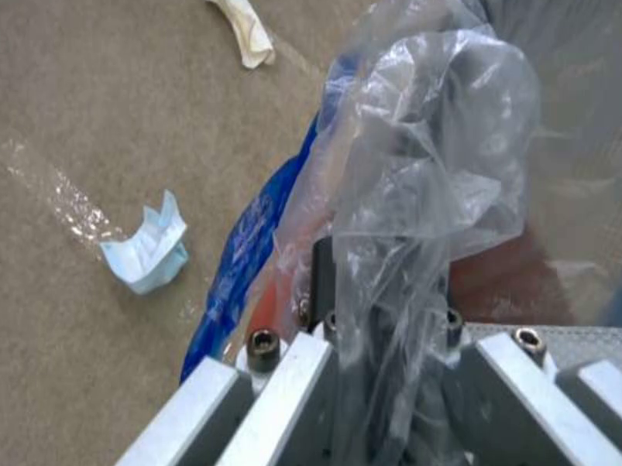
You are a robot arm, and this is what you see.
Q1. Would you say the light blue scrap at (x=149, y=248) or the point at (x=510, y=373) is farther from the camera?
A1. The light blue scrap at (x=149, y=248).

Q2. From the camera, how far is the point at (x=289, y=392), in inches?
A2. 3.0 inches.

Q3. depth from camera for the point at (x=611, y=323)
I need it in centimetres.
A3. 21.0 centimetres.

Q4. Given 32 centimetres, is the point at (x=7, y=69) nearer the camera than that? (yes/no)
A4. No.

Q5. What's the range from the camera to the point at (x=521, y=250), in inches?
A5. 8.4 inches.

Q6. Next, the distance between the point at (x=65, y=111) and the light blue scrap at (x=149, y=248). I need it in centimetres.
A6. 24.6 centimetres.

